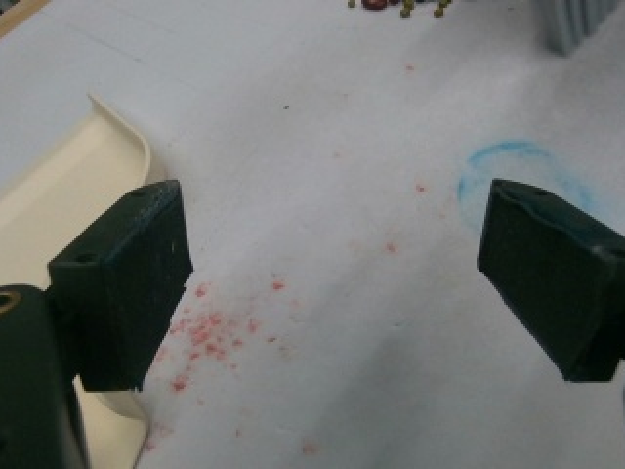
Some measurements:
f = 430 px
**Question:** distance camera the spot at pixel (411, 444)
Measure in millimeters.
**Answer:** 129 mm

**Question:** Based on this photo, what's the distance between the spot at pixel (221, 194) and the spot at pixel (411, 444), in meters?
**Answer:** 0.129 m

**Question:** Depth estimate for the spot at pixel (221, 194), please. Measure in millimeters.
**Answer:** 197 mm

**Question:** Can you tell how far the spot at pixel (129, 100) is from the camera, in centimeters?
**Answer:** 25.1 cm

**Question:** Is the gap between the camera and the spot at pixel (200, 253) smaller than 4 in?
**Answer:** No

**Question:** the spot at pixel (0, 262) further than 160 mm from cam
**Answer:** Yes

